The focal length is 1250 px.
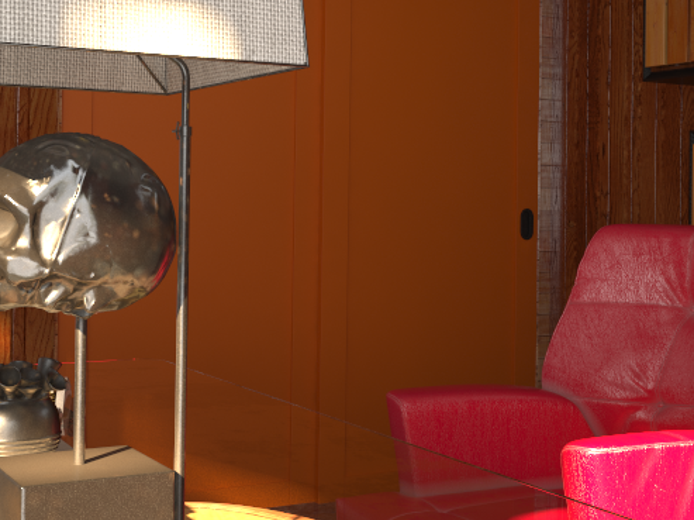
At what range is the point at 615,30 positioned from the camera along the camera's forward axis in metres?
4.15

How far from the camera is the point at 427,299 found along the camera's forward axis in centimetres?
428

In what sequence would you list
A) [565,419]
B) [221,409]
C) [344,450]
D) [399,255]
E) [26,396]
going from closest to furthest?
[26,396], [344,450], [221,409], [565,419], [399,255]

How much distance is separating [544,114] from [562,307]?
698mm

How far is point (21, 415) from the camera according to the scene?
134cm

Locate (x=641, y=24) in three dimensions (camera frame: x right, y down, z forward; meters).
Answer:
(0.97, -0.78, 4.04)

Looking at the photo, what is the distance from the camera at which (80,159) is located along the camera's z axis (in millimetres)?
979

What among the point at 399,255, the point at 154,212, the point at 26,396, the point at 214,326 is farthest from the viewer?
the point at 399,255

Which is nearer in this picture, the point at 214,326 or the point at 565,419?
the point at 565,419

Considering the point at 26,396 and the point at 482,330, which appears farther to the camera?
the point at 482,330

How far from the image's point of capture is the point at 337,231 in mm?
4097

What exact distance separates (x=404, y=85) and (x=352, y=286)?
704 mm

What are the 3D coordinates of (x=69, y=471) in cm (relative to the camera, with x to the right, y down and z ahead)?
(-22, 17, 102)

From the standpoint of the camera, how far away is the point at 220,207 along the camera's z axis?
395 centimetres

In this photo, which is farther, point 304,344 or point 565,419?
point 304,344

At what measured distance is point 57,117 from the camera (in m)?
3.64

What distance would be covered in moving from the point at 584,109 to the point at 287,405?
2422 mm

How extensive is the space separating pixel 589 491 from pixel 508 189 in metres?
2.74

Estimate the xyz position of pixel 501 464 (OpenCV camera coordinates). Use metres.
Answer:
(0.28, 0.37, 2.27)

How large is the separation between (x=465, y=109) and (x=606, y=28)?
0.56 m

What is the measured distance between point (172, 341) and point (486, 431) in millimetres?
1821

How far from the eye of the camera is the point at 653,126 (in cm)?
399

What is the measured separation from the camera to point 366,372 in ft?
13.7
